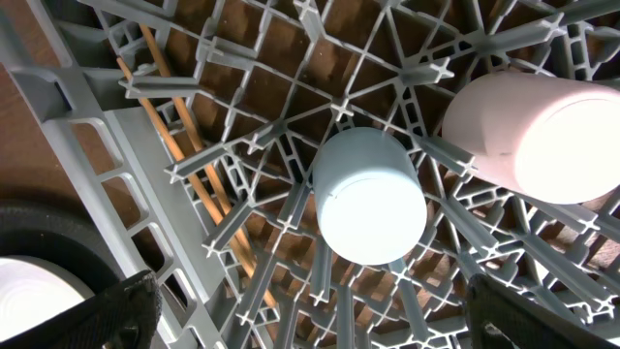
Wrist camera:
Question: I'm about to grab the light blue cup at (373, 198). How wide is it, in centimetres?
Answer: 5.5 centimeters.

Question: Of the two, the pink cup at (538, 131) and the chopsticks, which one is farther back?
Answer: The chopsticks.

